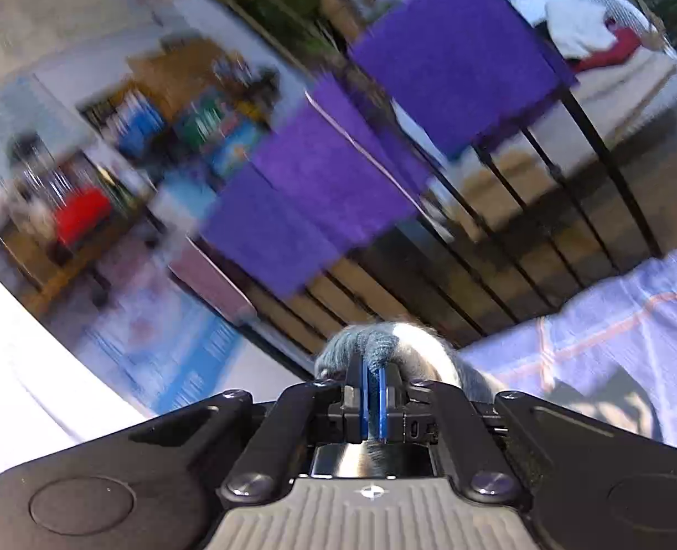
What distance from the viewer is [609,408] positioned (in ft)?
1.279

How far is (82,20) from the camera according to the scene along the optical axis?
1375 mm

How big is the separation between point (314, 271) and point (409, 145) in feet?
1.581

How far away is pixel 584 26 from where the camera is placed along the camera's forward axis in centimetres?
106.3

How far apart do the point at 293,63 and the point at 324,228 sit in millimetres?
1603

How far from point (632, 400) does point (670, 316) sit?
118mm

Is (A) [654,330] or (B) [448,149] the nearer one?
(A) [654,330]

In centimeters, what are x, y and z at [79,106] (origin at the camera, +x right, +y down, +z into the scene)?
(-100.9, -63.5, 125.9)

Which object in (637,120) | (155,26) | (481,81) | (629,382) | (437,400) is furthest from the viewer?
(155,26)

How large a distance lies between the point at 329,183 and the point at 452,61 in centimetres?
42.2

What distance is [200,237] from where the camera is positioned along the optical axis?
1259 mm

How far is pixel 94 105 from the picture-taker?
1309 millimetres

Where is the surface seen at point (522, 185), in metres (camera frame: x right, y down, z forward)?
(0.632, -0.310, 1.298)

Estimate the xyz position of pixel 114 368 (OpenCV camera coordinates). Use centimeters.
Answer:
(-69.0, 28.5, 110.6)

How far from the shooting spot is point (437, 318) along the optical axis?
4.085 feet

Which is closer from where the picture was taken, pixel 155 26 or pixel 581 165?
pixel 581 165

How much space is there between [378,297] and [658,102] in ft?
3.754

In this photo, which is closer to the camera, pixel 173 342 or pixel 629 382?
pixel 629 382

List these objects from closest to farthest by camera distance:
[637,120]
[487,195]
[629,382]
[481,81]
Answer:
[629,382], [481,81], [637,120], [487,195]

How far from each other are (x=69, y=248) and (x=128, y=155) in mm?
458

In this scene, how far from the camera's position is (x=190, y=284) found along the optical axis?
1369 mm

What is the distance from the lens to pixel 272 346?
4.923 feet

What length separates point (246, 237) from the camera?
1.201m
